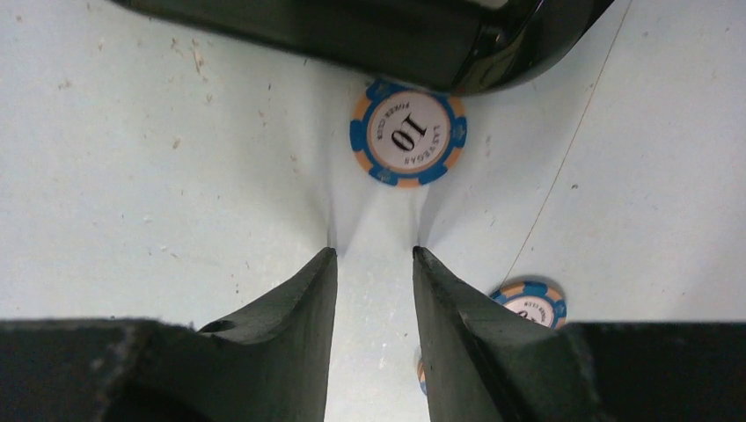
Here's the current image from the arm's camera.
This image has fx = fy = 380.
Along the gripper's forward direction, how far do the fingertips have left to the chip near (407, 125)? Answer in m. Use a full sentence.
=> For the fingertips to be even with the chip near (407, 125), the arm must advance 0.024 meters.
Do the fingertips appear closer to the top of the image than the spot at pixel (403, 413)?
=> Yes.
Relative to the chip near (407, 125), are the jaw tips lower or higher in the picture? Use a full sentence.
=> In the picture, the jaw tips appear lower than the chip near (407, 125).
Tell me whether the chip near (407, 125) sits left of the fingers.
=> No
